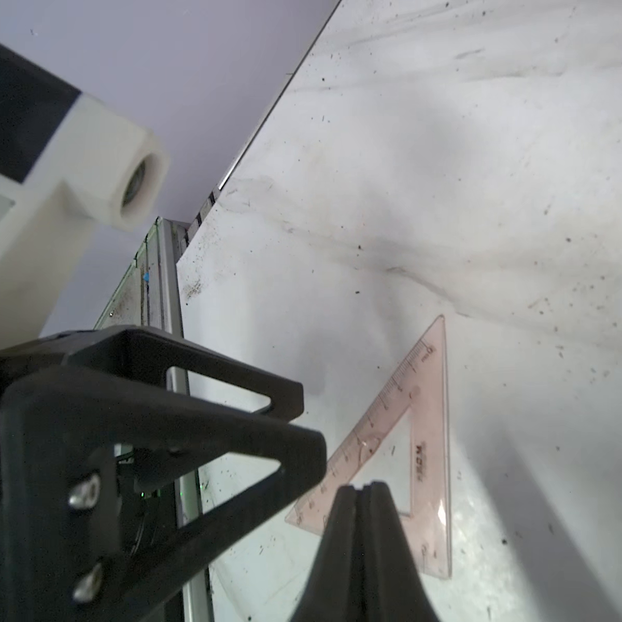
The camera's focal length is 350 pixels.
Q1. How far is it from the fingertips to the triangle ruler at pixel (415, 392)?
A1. 5.7 cm in a straight line.

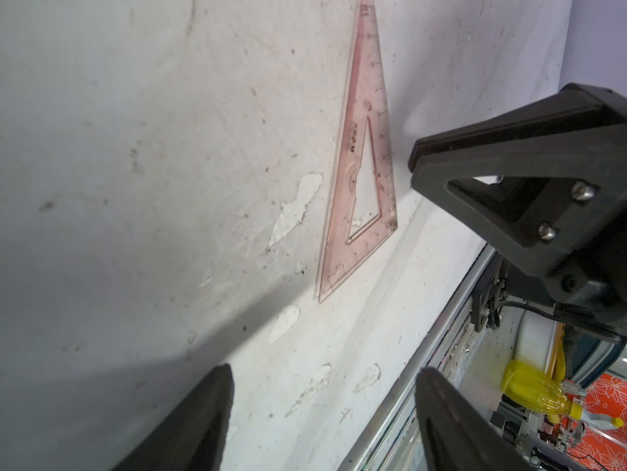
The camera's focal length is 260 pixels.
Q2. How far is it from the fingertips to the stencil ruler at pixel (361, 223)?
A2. 7.2 cm in a straight line.

